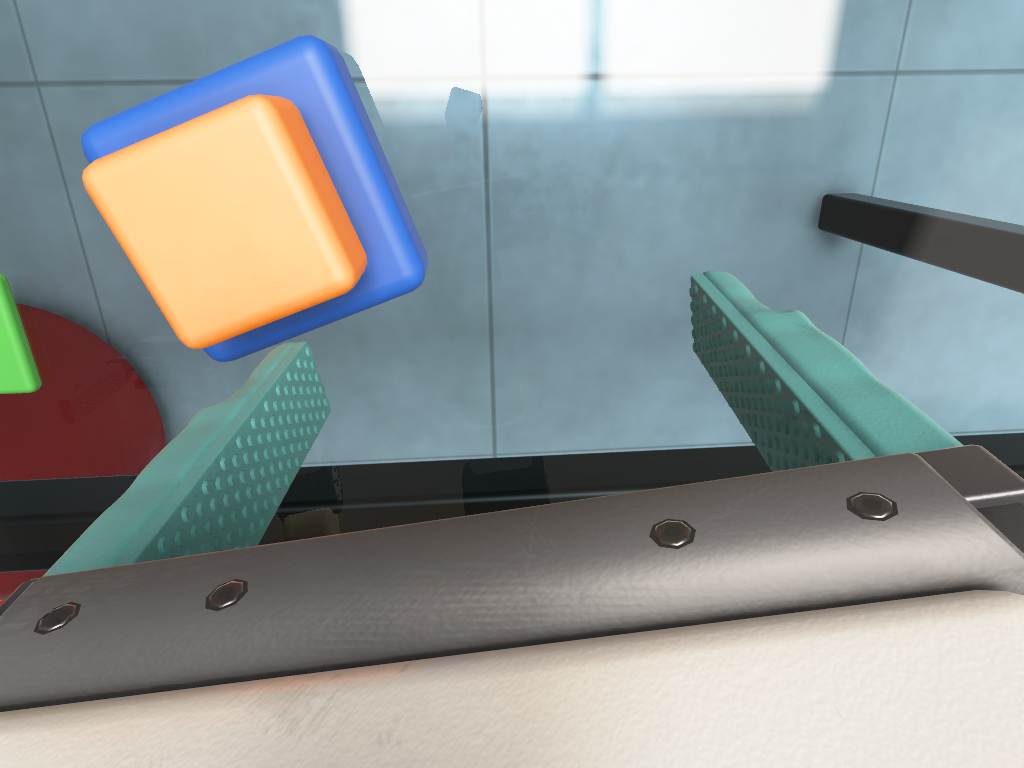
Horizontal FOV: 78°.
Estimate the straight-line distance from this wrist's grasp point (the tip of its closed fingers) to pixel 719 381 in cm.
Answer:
6.2

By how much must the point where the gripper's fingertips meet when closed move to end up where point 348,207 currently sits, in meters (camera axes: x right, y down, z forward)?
(-0.053, -0.049, 0.032)

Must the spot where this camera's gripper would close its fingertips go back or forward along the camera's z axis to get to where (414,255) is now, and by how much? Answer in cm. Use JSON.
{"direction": "forward", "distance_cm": 4.3}

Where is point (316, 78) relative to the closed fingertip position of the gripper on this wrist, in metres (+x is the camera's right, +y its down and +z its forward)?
(-0.059, -0.086, 0.016)

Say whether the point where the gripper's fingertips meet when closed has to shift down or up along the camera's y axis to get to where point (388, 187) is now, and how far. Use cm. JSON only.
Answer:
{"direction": "up", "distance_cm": 5.8}

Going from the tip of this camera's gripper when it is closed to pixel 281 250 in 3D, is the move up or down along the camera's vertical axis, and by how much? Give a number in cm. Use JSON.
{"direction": "up", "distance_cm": 2.8}

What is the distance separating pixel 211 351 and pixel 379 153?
0.10 m

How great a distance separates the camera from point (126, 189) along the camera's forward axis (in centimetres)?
17.6

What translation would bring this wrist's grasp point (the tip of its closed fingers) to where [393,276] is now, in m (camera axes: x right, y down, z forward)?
(-0.040, -0.028, 0.042)

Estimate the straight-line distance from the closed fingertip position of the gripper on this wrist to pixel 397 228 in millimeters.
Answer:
69

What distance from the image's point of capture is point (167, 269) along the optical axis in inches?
7.29

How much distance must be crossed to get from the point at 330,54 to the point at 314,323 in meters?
0.09

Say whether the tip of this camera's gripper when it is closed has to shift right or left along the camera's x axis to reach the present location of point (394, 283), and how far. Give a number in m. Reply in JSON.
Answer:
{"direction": "left", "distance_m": 0.039}

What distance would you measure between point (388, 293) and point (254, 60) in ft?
0.28

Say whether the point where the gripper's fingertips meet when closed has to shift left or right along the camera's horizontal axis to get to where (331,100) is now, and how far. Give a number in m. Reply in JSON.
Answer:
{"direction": "left", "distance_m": 0.055}

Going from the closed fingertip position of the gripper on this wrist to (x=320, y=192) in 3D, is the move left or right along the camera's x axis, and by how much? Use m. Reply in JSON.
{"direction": "left", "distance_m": 0.054}

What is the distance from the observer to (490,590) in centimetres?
6.5

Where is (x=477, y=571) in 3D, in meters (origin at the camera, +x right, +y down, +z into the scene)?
(-0.004, 0.020, 0.068)

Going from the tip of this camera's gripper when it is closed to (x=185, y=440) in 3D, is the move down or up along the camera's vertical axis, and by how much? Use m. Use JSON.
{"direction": "down", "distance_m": 0.023}

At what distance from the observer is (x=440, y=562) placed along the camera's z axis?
0.231 feet
